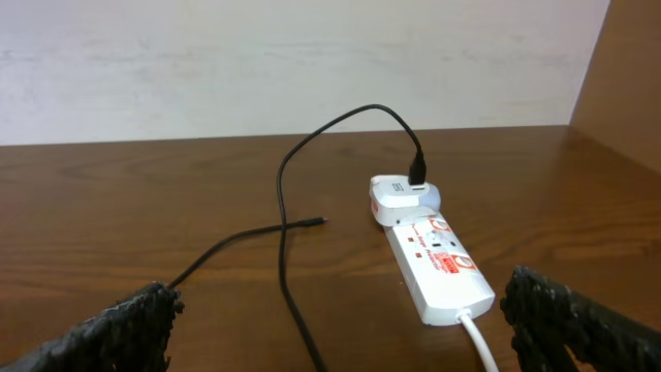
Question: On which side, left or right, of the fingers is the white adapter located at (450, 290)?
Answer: Right

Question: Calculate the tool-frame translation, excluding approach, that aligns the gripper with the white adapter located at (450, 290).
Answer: 10.1 cm right, 12.3 cm down

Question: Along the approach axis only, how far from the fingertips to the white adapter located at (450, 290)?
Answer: 14.4 cm

